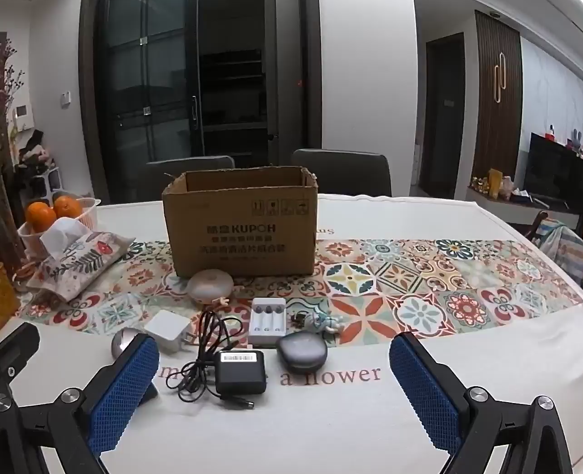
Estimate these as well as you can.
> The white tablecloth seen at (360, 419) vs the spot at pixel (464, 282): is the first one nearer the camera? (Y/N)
Y
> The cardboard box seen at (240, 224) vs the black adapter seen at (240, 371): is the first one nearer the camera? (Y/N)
N
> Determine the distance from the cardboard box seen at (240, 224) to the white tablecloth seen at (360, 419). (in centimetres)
They're about 30.6 centimetres apart.
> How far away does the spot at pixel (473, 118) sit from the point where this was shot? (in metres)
The camera is 2.231 metres from the spot at pixel (473, 118).
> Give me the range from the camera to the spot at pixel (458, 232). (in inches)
About 24.7 inches from the camera.
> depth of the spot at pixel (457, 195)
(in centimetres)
Maybe 270.1 centimetres.
